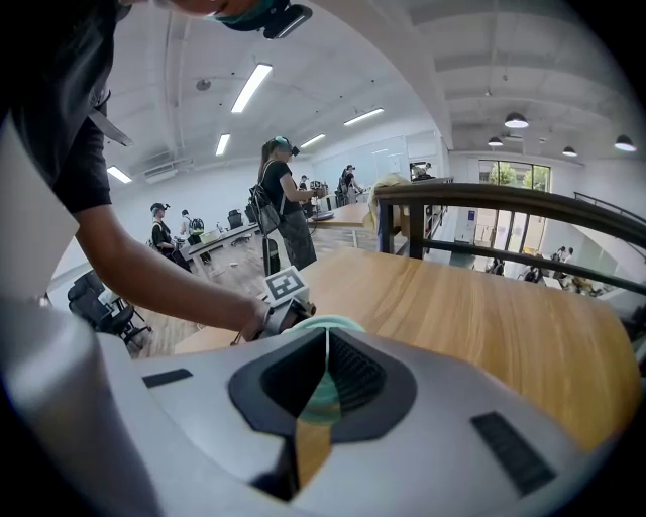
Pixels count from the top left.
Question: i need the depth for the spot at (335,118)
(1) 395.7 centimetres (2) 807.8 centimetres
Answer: 1

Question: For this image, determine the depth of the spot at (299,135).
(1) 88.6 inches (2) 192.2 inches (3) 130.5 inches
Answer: 2

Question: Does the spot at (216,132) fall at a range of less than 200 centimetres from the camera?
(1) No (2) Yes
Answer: 1

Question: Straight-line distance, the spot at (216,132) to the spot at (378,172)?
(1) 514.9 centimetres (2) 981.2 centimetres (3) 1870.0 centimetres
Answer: 1

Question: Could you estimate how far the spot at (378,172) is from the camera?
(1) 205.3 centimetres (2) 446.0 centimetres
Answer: 2

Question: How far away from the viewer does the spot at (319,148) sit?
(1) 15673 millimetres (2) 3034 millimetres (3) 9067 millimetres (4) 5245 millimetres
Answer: 4

